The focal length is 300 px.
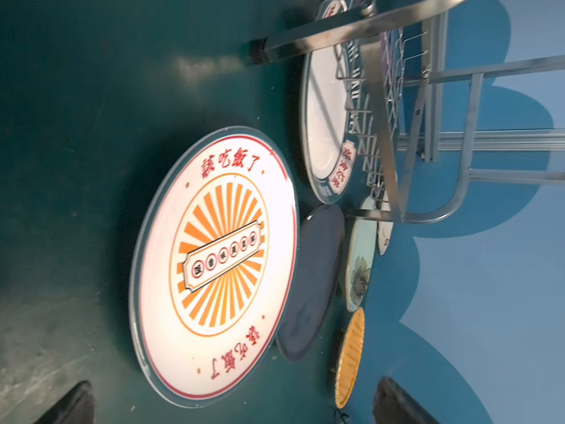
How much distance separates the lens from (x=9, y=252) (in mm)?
99

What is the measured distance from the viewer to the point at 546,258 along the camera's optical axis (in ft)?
2.508

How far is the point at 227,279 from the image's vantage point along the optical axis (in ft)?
0.727

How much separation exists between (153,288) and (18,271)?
65 mm

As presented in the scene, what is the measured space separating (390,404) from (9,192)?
0.144m

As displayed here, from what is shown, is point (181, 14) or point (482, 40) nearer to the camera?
point (181, 14)

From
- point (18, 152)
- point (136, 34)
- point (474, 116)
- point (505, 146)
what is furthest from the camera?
point (505, 146)

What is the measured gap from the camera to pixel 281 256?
28.0 cm

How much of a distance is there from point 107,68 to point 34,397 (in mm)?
140

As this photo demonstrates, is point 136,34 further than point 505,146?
No

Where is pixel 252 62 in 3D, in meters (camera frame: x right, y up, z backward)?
(-0.024, 0.105, -0.228)

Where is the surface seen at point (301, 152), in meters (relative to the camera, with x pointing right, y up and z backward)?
(0.016, 0.056, -0.319)

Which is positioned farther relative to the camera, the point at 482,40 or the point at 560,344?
the point at 560,344

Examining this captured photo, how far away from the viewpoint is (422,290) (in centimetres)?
83.0

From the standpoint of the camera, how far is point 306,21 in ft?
0.969

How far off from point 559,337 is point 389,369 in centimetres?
34.0

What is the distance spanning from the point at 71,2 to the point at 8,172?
7.0cm

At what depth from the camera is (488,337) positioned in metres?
0.753

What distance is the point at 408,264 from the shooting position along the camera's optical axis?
2.819ft

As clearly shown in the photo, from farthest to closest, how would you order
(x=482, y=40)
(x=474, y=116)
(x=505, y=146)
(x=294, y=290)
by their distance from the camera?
(x=505, y=146), (x=482, y=40), (x=474, y=116), (x=294, y=290)

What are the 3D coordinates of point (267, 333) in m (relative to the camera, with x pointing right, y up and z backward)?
(-0.015, -0.103, -0.266)

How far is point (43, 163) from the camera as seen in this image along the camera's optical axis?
4.20 inches

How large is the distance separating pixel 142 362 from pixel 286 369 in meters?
0.249
